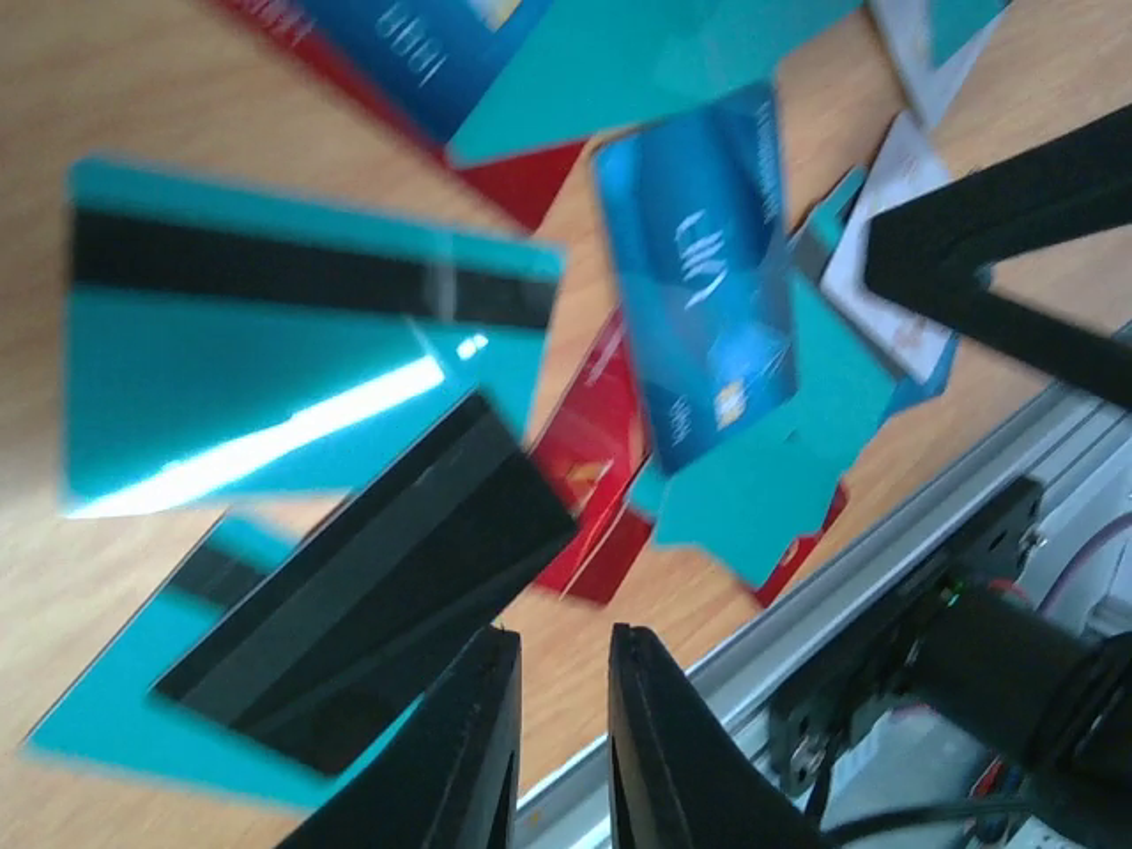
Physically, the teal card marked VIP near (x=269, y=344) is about 8.4 cm in length.
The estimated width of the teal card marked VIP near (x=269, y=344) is 5.2 cm.
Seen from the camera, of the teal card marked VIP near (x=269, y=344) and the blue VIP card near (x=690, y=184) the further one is the blue VIP card.
